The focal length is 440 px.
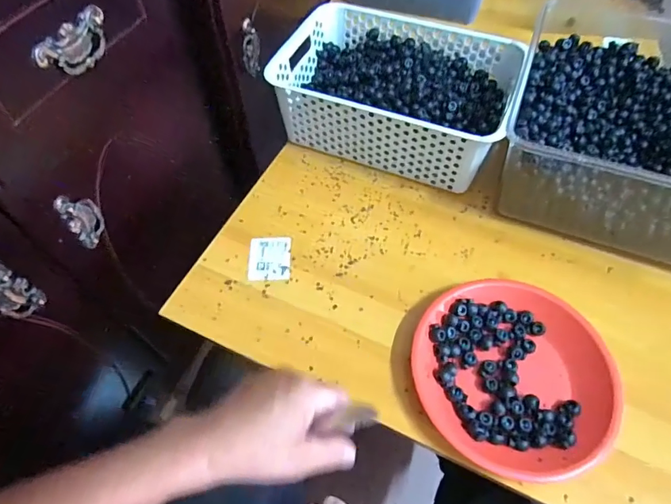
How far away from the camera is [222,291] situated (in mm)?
515

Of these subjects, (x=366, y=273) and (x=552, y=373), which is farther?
(x=366, y=273)

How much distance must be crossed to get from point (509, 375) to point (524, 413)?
3.7 centimetres

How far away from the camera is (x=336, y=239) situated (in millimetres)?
552

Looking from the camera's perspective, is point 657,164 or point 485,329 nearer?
point 485,329

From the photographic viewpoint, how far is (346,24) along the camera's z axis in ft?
2.17

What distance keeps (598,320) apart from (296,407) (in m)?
0.35

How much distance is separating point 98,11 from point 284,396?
0.42 metres

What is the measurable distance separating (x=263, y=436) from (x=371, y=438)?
60.6 cm

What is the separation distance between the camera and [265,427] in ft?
1.07

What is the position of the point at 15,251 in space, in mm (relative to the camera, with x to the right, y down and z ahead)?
(-346, 0, 469)

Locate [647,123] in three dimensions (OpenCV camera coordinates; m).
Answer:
(0.405, -0.166, 0.573)

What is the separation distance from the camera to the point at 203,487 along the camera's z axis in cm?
30.6

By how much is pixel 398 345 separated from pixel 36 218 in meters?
0.43

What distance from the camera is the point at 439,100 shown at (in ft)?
1.88

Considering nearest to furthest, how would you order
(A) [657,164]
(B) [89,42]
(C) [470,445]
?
(C) [470,445], (B) [89,42], (A) [657,164]

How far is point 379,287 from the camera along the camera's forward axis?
515mm

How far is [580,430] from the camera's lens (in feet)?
1.35

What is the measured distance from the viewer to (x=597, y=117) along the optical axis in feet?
1.91

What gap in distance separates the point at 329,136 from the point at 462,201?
199 mm

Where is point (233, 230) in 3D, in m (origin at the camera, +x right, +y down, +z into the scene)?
(-0.132, -0.028, 0.561)

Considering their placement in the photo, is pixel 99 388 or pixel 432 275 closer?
pixel 432 275

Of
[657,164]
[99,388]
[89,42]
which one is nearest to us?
[89,42]
